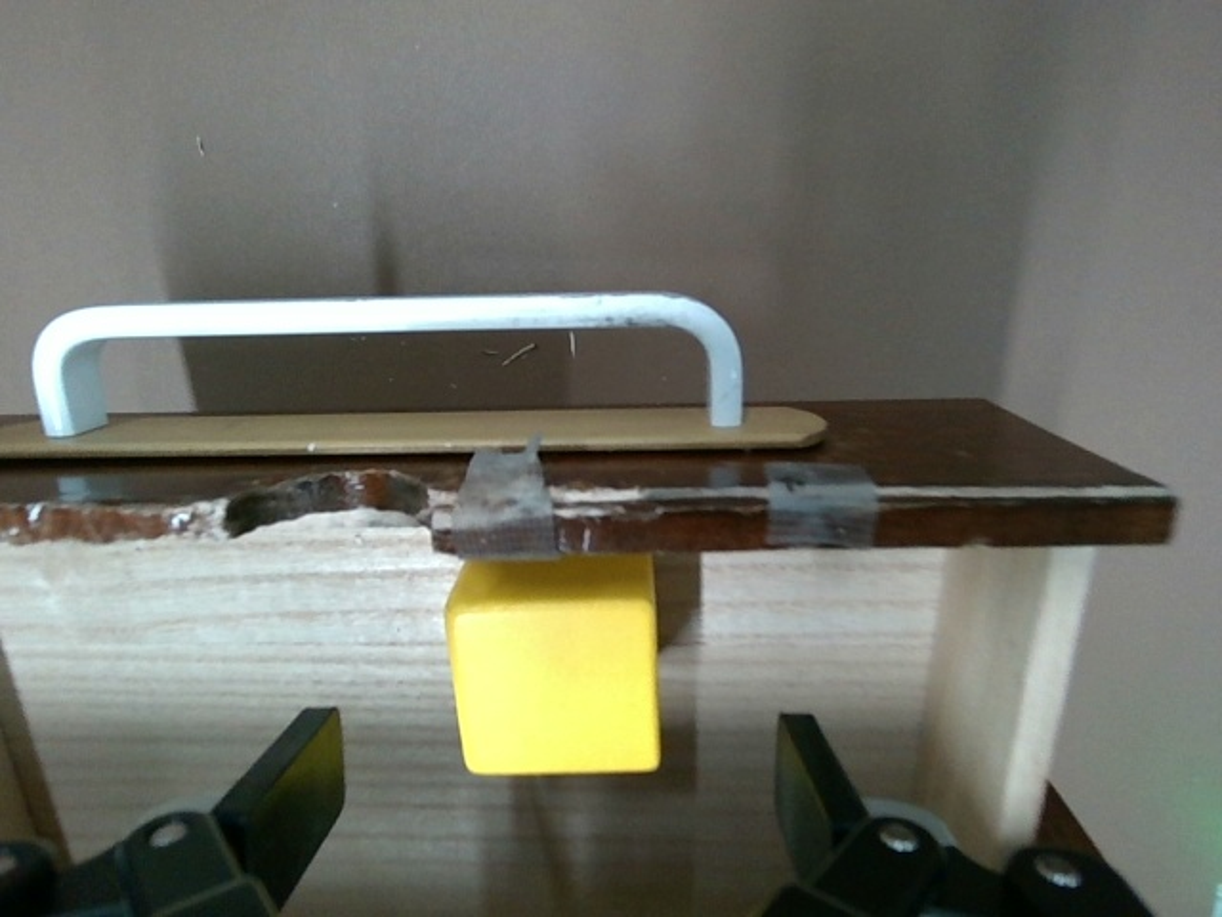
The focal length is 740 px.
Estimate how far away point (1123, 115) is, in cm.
28.3
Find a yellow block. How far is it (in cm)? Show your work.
Pixel: (554, 639)
Opposite edges: (452, 669), (654, 662)
Size in pixels = sqrt((654 - 452)**2 + (669 - 662)**2) = 202 px
Real size ~ 4.9 cm
Depth = focal length * real size / size in pixels = 740 * 4.9 / 202 = 18.0 cm
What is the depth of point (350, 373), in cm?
32.8
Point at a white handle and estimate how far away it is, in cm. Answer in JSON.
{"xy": [69, 392], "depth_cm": 17.5}
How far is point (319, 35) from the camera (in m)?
0.28
